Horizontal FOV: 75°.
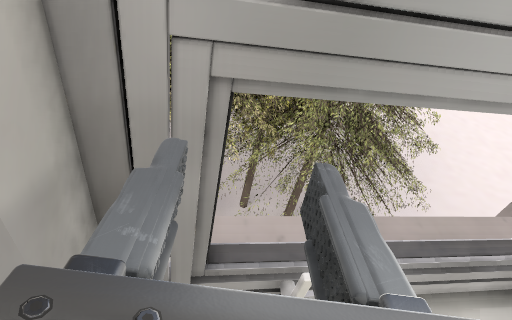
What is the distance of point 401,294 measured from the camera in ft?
0.28

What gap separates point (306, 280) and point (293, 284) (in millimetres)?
82

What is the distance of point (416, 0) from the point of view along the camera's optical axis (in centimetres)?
21.7

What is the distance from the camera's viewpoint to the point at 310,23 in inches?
8.33

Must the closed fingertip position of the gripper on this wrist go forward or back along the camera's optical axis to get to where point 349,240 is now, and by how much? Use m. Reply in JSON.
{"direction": "back", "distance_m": 0.050}

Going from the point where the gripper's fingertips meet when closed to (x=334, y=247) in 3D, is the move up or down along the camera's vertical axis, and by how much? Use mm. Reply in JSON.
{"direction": "down", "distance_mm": 19}

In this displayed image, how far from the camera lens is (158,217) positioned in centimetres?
9.6

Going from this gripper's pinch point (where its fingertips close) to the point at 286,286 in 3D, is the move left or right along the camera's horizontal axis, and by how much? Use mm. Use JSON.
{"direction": "right", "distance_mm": 47}

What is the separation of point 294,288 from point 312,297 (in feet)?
0.18

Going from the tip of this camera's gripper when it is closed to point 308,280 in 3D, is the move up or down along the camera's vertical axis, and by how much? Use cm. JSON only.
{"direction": "down", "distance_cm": 13.5}

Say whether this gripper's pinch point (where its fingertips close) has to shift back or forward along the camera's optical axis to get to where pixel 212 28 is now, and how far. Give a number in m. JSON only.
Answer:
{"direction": "forward", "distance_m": 0.053}

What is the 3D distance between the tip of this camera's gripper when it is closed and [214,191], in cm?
18.7

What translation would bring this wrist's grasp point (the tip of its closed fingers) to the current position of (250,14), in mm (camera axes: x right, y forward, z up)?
(1, 50, 96)

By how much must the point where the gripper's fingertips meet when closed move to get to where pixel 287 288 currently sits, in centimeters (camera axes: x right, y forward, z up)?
(4.8, 31.2, -17.1)

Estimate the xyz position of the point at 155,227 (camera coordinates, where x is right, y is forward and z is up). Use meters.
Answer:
(-0.028, 0.092, -0.019)

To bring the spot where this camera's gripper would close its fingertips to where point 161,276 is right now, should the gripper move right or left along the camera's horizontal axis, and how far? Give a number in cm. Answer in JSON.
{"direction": "left", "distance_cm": 2.6}

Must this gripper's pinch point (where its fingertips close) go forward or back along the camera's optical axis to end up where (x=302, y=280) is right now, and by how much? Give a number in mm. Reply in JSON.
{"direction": "forward", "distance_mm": 249}

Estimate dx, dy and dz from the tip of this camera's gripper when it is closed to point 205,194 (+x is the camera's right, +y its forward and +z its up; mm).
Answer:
(-47, 183, -27)

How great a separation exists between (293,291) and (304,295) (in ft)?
0.05

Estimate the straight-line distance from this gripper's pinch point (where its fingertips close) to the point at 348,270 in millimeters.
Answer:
71
